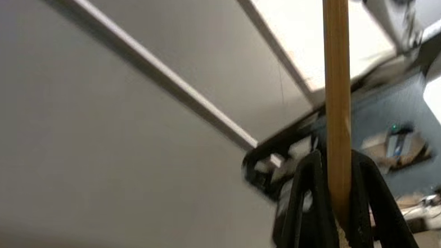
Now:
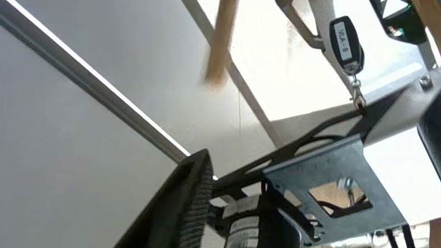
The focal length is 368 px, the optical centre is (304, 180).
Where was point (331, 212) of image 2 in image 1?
[387, 169]
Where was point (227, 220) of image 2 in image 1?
[277, 183]
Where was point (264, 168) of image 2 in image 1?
[314, 122]
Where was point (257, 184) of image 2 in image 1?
[307, 140]
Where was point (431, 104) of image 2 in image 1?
out of view
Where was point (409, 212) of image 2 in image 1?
out of view
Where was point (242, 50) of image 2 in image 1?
[278, 18]
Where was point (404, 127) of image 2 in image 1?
out of view
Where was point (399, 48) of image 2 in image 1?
out of view
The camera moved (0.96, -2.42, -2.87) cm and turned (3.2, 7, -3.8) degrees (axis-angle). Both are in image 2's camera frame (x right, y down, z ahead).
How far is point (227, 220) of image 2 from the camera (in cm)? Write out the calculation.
Match in image 1: (277, 183)
Lens distortion: small
Without the rotation = (277, 183) rotated by (-3.2, -7, 3.8) degrees = (230, 200)
Parallax in y = 200 − 220 = -20 px
Pixels from centre = 200 − 180 = 20 px
Depth = (focal length × move down − pixels from centre × move ahead) / parallax = (368 × (-2.42) − 20 × (-2.87)) / (-20) = (-890.56 − (-57.4)) / (-20) = -833.16 / (-20) = 41.7 cm
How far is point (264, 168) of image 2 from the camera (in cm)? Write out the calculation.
Match in image 1: (314, 122)
Lens distortion: small
Without the rotation = (314, 122) rotated by (-3.2, -7, 3.8) degrees = (272, 142)
Parallax in y = 142 − 168 = -26 px
Pixels from centre = 142 − 180 = -38 px
Depth = (focal length × move down − pixels from centre × move ahead) / parallax = (368 × (-2.42) − (-38) × (-2.87)) / (-26) = (-890.56 − 109.06) / (-26) = -999.62 / (-26) = 38.4 cm
